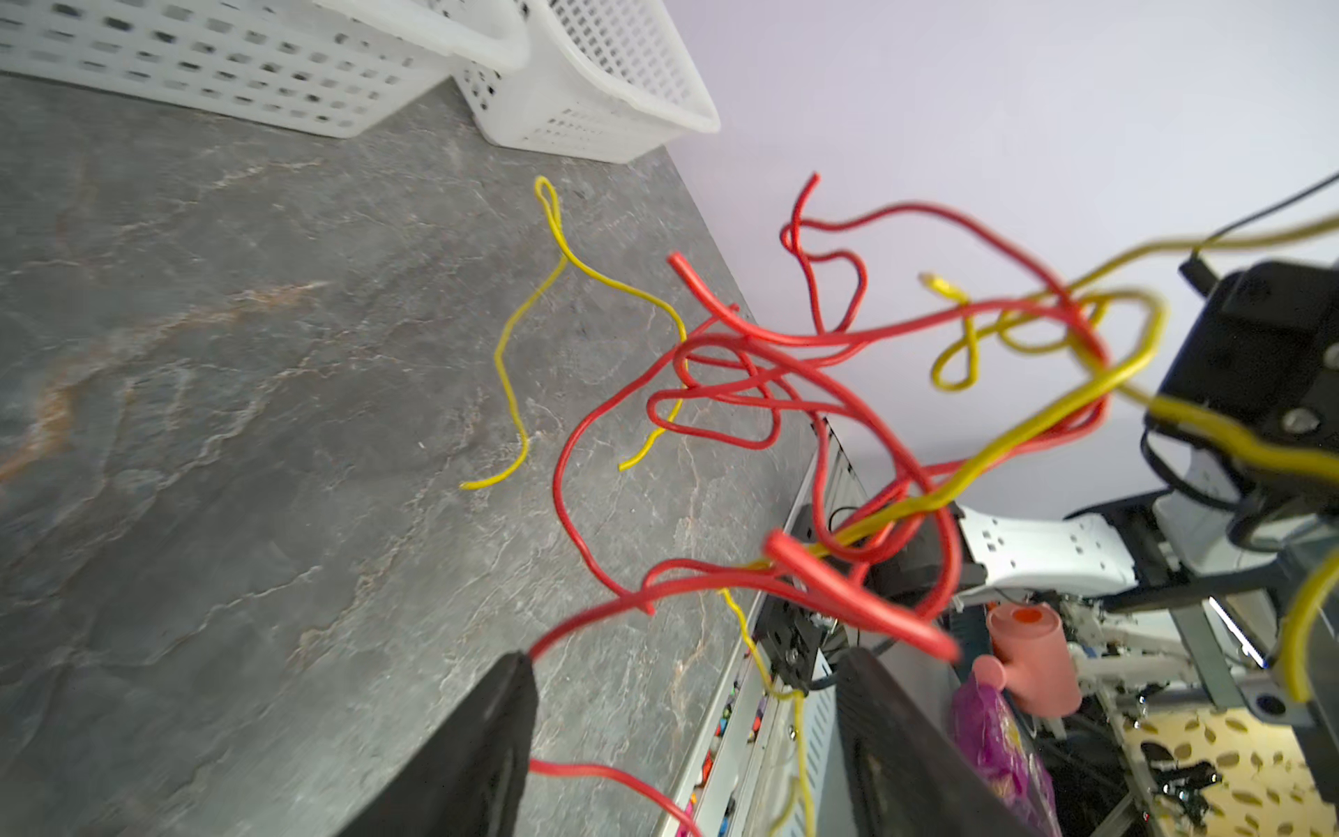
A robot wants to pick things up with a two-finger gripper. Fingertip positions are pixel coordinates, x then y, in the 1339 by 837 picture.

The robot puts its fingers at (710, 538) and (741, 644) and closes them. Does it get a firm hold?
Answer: Yes

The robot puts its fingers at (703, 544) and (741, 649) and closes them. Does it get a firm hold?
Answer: Yes

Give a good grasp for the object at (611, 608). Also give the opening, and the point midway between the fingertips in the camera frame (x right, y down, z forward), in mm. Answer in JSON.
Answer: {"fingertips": [[720, 550], [744, 621]], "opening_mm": 28, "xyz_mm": [23, 68, 197]}

